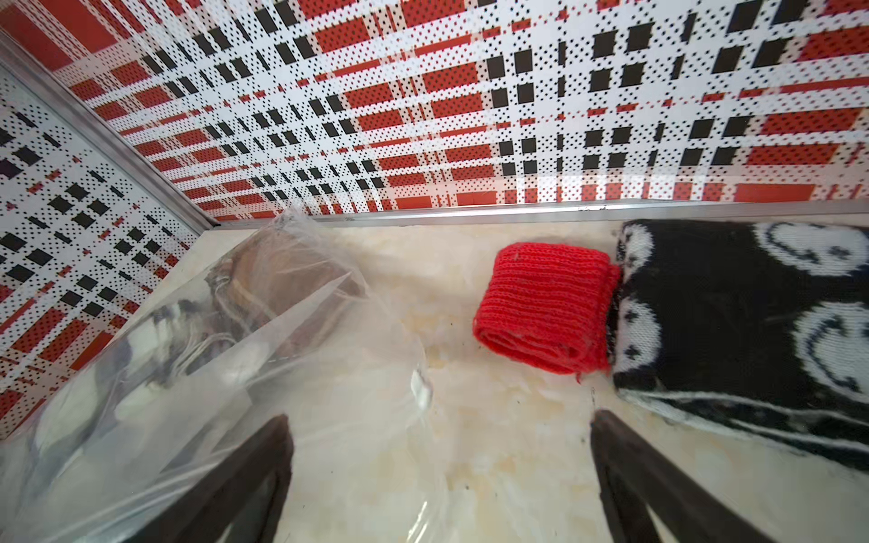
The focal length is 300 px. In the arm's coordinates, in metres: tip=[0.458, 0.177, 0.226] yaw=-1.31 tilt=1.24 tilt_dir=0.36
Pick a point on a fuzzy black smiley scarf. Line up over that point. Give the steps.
Fuzzy black smiley scarf: pixel (729, 319)
Where the gripper would land: (509, 526)
Error right in the image ≈ 0.191 m
Error up in the image ≈ 0.108 m
Image right, in the arm's axes = (cos(yaw), sin(yaw)) = (cos(-1.31), sin(-1.31)) = (0.258, -0.966)
Image up, in the arm's axes = (-sin(yaw), cos(yaw)) = (0.966, 0.258)
Move = error right × image right + error up × image up = 0.191 × (0.258, -0.966) + 0.108 × (0.966, 0.258) = (0.154, -0.157) m
Target = tip + move = (0.458, 0.177) + (0.154, -0.157) = (0.612, 0.020) m
Distance to move = √(0.154² + (-0.157)²) = 0.220 m
Lined up to begin with (within 0.02 m)? 0.220 ≥ 0.02, so no
